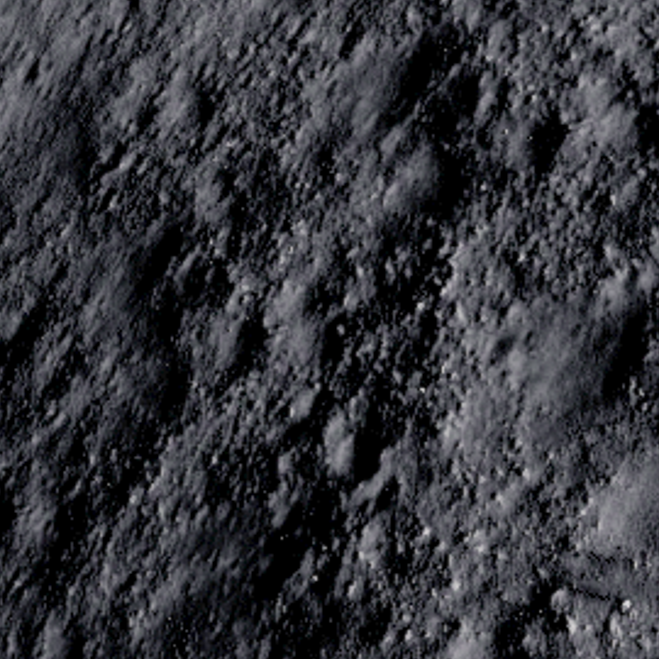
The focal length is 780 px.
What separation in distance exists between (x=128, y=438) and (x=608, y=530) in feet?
18.2

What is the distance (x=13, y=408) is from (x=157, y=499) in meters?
2.84

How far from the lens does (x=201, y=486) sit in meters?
9.16

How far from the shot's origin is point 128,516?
31.2 ft

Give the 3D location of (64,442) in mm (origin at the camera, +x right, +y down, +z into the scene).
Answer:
(-3450, 1428, 10196)

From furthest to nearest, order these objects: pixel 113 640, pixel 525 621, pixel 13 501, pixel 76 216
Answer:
1. pixel 76 216
2. pixel 13 501
3. pixel 113 640
4. pixel 525 621

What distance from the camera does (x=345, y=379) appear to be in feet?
28.9

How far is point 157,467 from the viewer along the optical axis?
9.49 m

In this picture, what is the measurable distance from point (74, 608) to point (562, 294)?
664 centimetres

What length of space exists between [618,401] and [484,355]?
1348mm

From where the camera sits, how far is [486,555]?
7715 mm

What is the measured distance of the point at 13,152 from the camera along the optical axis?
12.2m

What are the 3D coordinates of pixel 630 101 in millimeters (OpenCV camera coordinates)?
(3247, -2495, 8380)

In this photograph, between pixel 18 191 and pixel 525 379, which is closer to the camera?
pixel 525 379

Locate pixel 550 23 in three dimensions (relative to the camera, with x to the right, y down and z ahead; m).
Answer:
(2.60, -3.64, 9.00)

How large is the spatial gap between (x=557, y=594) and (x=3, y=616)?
667 centimetres

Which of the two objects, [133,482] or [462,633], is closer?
[462,633]

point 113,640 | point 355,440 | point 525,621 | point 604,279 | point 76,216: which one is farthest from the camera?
point 76,216

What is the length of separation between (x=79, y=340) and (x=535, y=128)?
21.2ft

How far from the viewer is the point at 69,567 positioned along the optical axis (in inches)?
381

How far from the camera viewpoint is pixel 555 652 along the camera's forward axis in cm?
728

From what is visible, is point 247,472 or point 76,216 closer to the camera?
point 247,472

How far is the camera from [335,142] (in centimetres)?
972
